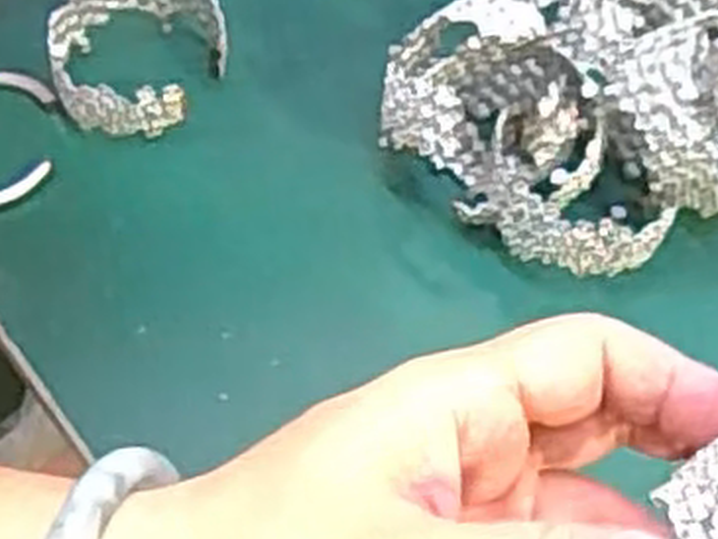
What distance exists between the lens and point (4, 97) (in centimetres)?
45.3

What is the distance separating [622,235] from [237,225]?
0.131 meters

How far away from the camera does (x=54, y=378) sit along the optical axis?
39.0 cm

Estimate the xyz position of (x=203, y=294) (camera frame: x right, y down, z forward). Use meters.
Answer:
(-0.050, 0.008, 0.400)

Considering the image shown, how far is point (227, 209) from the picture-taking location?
0.426 metres

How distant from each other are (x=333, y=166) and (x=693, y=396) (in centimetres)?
20.9

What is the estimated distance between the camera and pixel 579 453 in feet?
0.878

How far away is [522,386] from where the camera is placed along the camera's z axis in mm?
248

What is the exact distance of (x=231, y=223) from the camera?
1.388 feet

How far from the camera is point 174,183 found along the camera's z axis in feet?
1.428

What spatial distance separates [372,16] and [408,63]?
0.293 feet

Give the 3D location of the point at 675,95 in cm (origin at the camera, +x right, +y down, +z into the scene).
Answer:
(9.4, -5.1, 36.2)

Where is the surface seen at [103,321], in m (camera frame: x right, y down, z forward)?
(-0.080, 0.017, 0.392)

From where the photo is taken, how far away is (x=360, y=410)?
9.62 inches

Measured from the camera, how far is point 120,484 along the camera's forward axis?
9.91 inches
